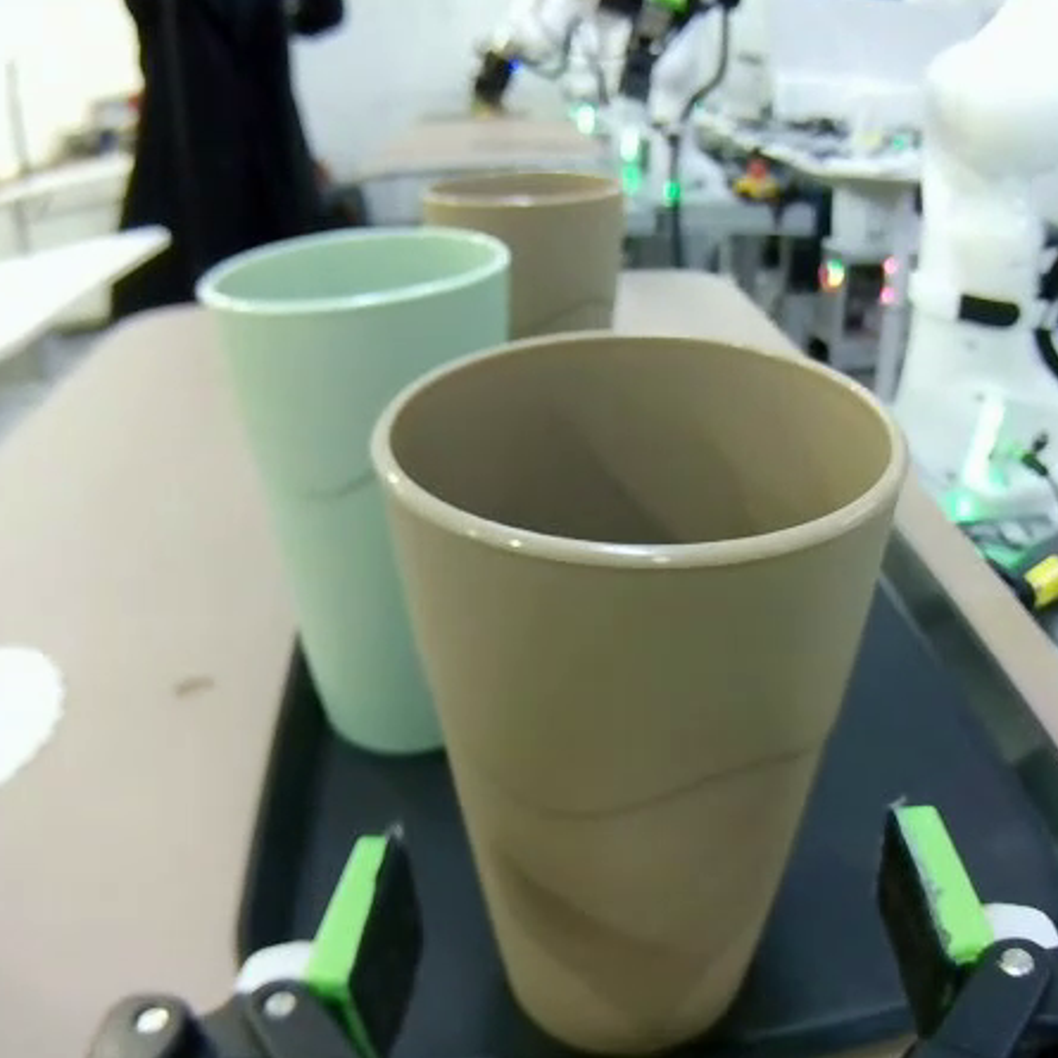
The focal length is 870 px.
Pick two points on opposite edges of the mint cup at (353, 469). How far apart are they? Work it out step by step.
Real span ≈ 17.2 cm
Opposite edges: (353, 231), (353, 742)
Span in pixels = 742 − 231 = 511 px
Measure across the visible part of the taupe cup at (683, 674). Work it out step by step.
Real span ≈ 6.9 cm
Opposite edges: (446, 729), (862, 633)
Span in pixels = √((862 − 446)² + (729 − 633)²) = 427 px
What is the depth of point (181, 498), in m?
0.453
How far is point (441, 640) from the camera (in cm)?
12.8
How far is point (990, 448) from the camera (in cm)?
68.1
